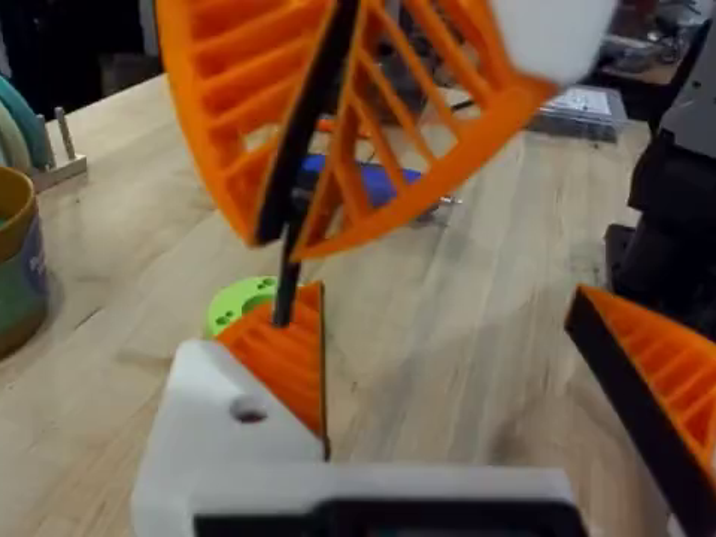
(1) How far apart are point x=75, y=434 and point x=112, y=149 in real space, point to point?
Solution: 43.3 cm
(2) Between point x=112, y=149 and point x=105, y=394, which is further from where the shot was taken?
Solution: Point x=112, y=149
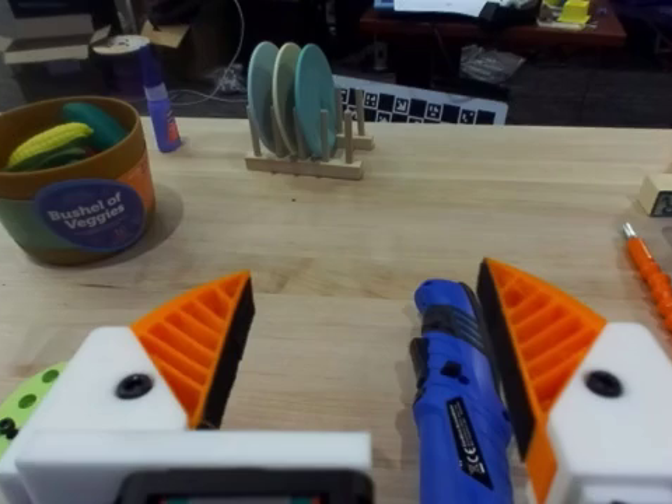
(3) How far apart are point x=272, y=228 and point x=196, y=80 in real space, point to point?
Solution: 302.6 cm
(4) Between point x=559, y=25 and point x=140, y=179, which is further from where the shot was taken?
Solution: Point x=559, y=25
